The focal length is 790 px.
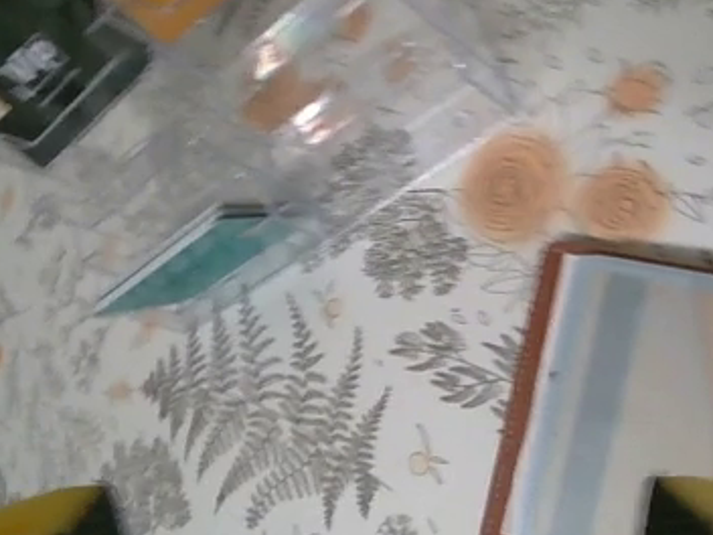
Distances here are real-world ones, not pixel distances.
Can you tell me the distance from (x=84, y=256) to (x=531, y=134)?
0.289m

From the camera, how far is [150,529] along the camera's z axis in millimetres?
385

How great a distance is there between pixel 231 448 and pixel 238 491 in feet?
0.060

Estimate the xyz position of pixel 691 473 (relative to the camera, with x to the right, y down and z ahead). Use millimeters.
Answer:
(93, 57, 219)

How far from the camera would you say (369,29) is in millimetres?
337

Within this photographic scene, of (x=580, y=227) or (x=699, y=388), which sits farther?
(x=580, y=227)

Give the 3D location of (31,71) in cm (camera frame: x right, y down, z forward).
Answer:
(-13.4, -8.1, 32.4)

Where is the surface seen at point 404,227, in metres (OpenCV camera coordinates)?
(0.019, -0.016, 0.309)

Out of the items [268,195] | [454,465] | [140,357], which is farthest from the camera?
[140,357]

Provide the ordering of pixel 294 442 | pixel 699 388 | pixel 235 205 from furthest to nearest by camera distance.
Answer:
pixel 294 442 > pixel 235 205 > pixel 699 388

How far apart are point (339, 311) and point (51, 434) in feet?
0.731

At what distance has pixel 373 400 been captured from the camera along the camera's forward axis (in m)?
0.308

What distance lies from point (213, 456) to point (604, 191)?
0.692 ft

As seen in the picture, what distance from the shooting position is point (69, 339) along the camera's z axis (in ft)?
1.499

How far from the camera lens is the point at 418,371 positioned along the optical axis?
11.64 inches

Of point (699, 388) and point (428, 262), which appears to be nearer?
point (699, 388)

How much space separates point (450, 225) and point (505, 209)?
0.077 feet

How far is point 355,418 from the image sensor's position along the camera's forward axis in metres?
0.312

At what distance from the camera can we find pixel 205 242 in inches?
12.31

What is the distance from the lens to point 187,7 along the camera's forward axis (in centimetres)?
29.5

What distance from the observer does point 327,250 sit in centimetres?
33.5

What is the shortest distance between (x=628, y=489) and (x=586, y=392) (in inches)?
1.17

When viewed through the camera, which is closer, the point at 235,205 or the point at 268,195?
the point at 235,205
